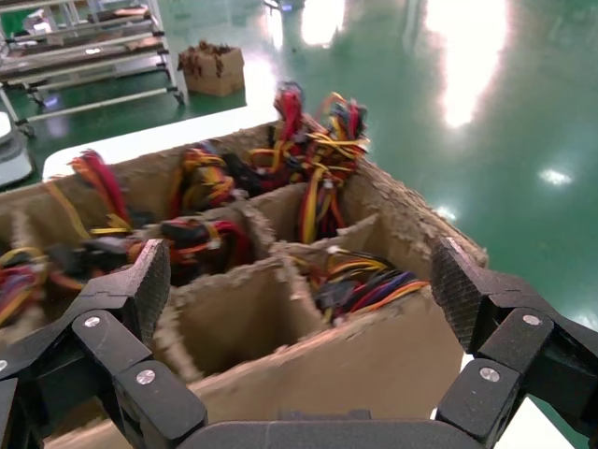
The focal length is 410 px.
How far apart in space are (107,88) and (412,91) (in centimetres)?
235.9

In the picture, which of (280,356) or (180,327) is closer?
(280,356)

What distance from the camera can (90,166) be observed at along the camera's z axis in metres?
0.351

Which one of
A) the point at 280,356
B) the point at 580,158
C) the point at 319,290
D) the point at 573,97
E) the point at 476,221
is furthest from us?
the point at 573,97

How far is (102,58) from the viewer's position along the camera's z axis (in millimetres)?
2601

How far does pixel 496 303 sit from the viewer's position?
0.108 m

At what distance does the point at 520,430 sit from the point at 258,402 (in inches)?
14.79

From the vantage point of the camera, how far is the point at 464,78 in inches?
114.12

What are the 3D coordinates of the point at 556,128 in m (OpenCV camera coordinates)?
(1.400, -0.523, 2.320)

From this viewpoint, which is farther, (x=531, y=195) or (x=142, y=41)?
(x=142, y=41)

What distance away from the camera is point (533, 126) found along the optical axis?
234.2 cm

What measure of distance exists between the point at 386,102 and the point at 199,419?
2.824 m

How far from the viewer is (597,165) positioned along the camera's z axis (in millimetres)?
2053

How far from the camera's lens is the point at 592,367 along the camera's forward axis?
9.2cm

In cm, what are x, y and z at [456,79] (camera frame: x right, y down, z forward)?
(107.6, -99.5, 289.0)

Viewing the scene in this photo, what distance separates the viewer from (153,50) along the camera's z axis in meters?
2.618

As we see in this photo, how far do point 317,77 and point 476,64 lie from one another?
1.161 metres

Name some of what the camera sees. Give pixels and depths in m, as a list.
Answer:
- brown cardboard divider box [320, 365]: 0.230 m
